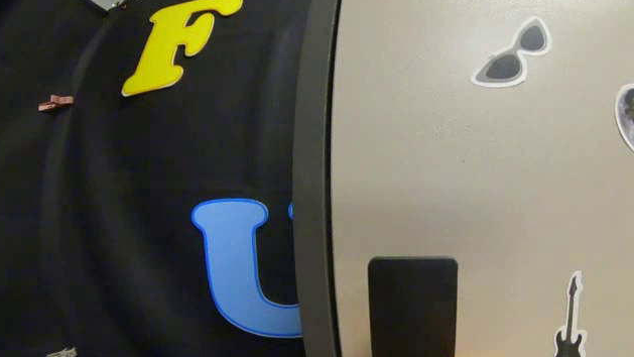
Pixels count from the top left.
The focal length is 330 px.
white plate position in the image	not in frame
the surface at column 573, row 199 camera distance (mm)	120
range to the guitar (mm)	111
